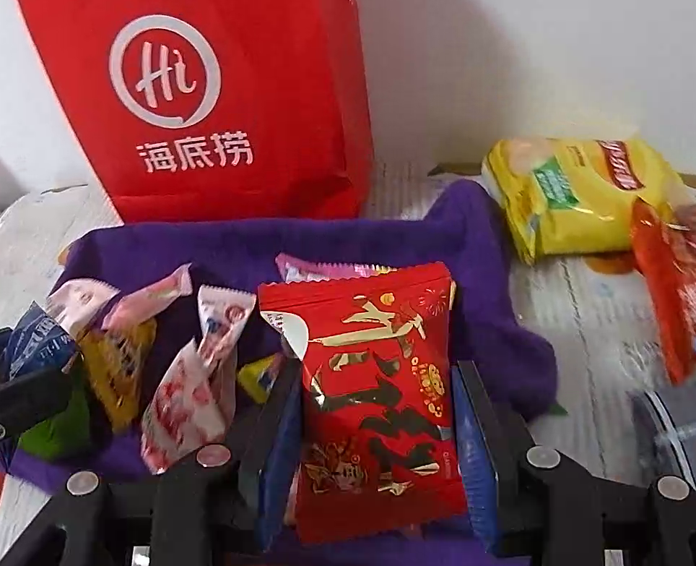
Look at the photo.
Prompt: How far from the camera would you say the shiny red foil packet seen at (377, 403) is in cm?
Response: 10.9

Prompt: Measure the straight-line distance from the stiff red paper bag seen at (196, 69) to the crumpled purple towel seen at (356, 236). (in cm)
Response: 15.6

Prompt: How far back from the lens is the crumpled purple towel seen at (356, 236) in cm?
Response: 30.6

